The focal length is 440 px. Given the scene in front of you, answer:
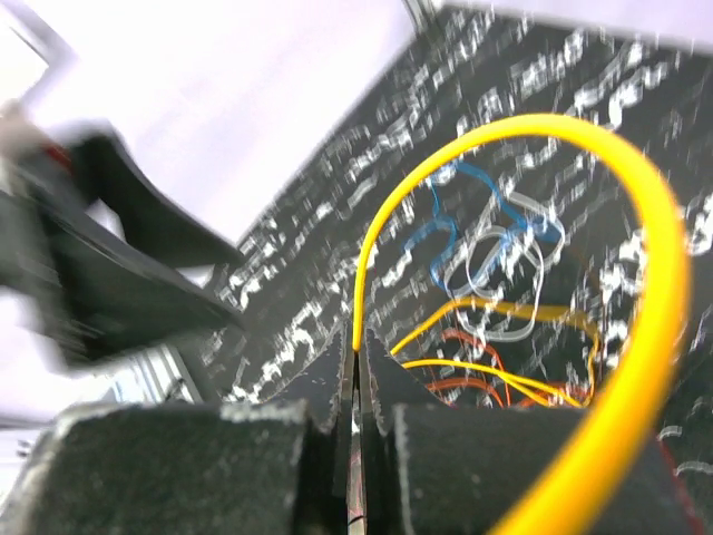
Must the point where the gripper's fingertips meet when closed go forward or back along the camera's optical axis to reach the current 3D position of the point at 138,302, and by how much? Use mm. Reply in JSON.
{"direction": "forward", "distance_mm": 56}

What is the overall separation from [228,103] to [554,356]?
581mm

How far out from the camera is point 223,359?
650 mm

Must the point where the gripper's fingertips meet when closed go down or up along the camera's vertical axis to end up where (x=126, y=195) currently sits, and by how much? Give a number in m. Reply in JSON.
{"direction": "up", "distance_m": 0.067}

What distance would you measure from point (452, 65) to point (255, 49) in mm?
300

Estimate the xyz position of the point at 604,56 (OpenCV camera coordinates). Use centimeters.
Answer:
(30.1, -26.7, 53.3)

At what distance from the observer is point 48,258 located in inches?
7.26

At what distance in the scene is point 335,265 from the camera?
2.011 feet

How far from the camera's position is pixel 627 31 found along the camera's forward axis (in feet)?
1.718

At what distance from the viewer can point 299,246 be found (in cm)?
66.6

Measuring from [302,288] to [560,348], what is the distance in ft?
1.144

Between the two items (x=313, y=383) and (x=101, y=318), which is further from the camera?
(x=101, y=318)

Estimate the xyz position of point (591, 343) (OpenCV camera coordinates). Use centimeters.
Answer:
(21.9, 6.8, 41.3)

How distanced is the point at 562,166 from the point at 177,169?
0.555 metres

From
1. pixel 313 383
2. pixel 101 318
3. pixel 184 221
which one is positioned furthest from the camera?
pixel 184 221

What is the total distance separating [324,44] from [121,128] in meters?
0.343

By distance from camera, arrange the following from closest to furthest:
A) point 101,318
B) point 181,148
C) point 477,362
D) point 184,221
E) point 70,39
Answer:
1. point 101,318
2. point 184,221
3. point 477,362
4. point 70,39
5. point 181,148

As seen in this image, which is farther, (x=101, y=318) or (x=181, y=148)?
(x=181, y=148)

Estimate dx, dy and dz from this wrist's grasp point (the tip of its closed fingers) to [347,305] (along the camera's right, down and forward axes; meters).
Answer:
(-0.017, 0.025, 0.426)

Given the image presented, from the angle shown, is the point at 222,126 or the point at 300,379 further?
the point at 222,126

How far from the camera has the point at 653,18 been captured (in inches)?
19.17

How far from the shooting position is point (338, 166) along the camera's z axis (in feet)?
2.284

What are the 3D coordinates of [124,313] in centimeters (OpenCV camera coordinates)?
(-11.3, 2.0, 20.6)

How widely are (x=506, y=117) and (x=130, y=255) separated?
51.4cm

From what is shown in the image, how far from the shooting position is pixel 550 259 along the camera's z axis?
46.5cm

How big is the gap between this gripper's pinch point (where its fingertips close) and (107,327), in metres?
0.132

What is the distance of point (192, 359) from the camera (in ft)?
2.248
